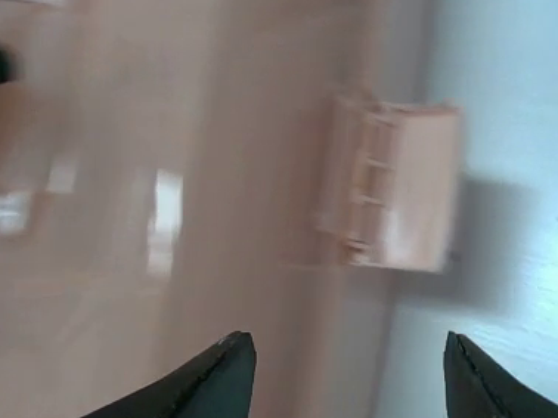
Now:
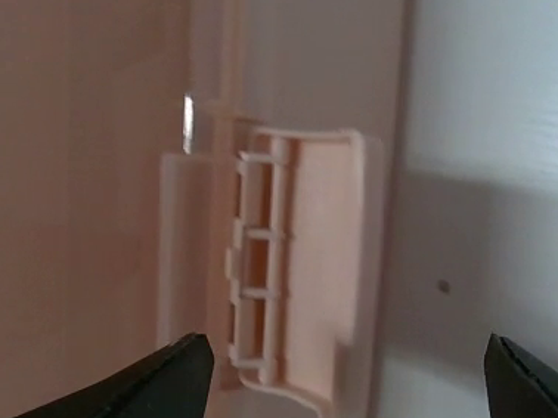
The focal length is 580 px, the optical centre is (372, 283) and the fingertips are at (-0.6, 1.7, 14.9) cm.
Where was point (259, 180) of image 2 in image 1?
[378, 131]
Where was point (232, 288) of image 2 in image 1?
[353, 194]
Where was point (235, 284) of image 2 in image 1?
[356, 191]
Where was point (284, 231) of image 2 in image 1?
[392, 167]
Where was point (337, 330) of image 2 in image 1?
[427, 235]
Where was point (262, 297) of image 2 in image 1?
[376, 204]
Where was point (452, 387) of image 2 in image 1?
[455, 318]
